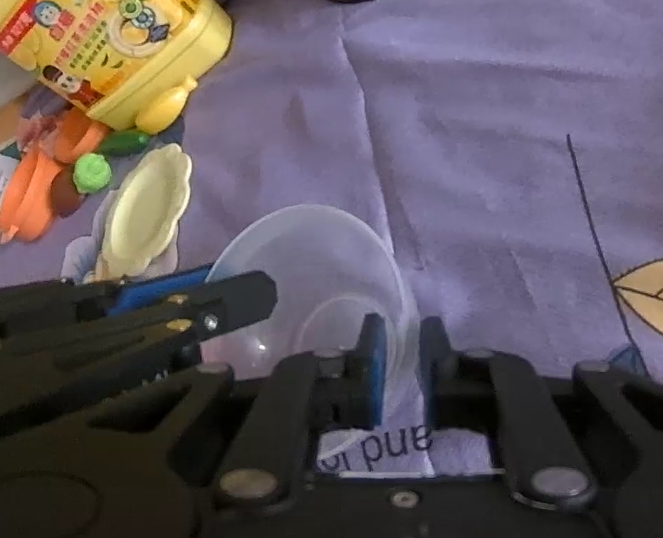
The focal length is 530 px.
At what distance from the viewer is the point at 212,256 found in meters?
0.293

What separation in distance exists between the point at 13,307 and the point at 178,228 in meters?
0.161

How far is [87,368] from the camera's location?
10.8 centimetres

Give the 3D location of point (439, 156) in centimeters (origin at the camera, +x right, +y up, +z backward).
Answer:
(4.7, 4.9, -22.4)

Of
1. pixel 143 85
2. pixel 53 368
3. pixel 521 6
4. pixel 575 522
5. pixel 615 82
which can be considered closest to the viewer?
pixel 575 522

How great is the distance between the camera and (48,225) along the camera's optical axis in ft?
1.553

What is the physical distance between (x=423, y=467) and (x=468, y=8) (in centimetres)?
22.0

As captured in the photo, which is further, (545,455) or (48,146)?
(48,146)

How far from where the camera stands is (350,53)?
0.284m

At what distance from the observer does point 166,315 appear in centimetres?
14.7

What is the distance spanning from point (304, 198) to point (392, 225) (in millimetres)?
58

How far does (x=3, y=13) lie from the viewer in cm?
30.2

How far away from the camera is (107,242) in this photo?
0.366m

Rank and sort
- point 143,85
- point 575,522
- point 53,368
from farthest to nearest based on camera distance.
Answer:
1. point 143,85
2. point 53,368
3. point 575,522

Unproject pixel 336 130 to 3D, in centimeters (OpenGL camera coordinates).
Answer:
(0.2, 7.2, -26.9)

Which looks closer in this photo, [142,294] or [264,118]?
[142,294]

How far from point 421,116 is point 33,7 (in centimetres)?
29.2

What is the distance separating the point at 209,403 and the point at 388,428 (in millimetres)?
126

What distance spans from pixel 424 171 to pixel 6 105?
0.591 metres

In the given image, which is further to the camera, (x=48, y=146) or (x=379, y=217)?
(x=48, y=146)

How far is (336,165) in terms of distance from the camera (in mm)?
260

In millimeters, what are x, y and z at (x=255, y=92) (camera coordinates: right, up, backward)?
(-51, 113, -329)

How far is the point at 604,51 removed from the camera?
0.621ft
